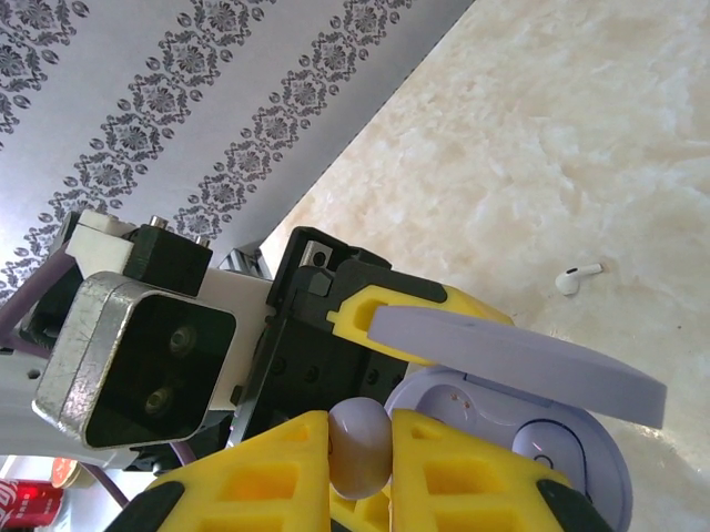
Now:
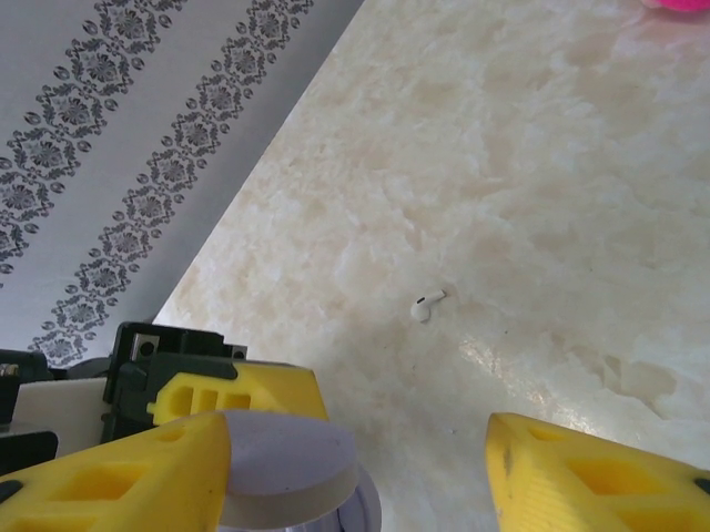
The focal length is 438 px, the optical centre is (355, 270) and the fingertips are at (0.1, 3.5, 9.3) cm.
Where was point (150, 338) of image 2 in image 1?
[324, 249]
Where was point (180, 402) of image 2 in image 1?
[364, 317]
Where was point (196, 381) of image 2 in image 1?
[392, 297]
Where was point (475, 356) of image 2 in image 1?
[631, 346]
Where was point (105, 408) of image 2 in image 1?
[269, 311]
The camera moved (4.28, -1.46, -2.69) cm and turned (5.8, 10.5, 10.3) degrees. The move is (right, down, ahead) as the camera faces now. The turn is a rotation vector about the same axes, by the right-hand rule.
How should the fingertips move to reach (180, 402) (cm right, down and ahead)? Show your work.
In image 1: (364, 317)
Lens distortion: small
With the camera's turn undone = (364, 317) rotated by (-5.8, -10.5, -10.3) degrees = (296, 368)
Disparity in x = 296 − 180 = 116 px
Pixels from centre = 296 − 355 = -59 px
Depth = (focal length × move right − pixels from centre × move ahead) / disparity = (438 × 4.28 − (-59) × (-2.69)) / 116 = (1874.64 − 158.71) / 116 = 1715.93 / 116 = 14.8 cm
Right of the camera = (x − centre x) × depth / focal length = (180 − 355) × 14.8 / 438 = -5.9 cm
Down from the camera = (y − centre y) × depth / focal length = (402 − 270) × 14.8 / 438 = 4.5 cm
Offset = (right, down, depth) − fingertips = (-5.9, 4.5, 14.8) − (0.1, 3.5, 9.3) = (-6.0, 1.0, 5.5) cm
Between the fingers? no
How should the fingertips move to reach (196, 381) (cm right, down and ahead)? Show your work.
In image 1: (392, 297)
Lens distortion: small
With the camera's turn undone = (392, 297) rotated by (-5.8, -10.5, -10.3) degrees = (320, 342)
Disparity in x = 320 − 196 = 124 px
Pixels from centre = 320 − 355 = -35 px
Depth = (focal length × move right − pixels from centre × move ahead) / disparity = (438 × 4.28 − (-35) × (-2.69)) / 124 = (1874.64 − 94.15) / 124 = 1780.49 / 124 = 14.4 cm
Right of the camera = (x − centre x) × depth / focal length = (196 − 355) × 14.4 / 438 = -5.2 cm
Down from the camera = (y − centre y) × depth / focal length = (381 − 270) × 14.4 / 438 = 3.6 cm
Offset = (right, down, depth) − fingertips = (-5.2, 3.6, 14.4) − (0.1, 3.5, 9.3) = (-5.3, 0.1, 5.1) cm
Between the fingers? no
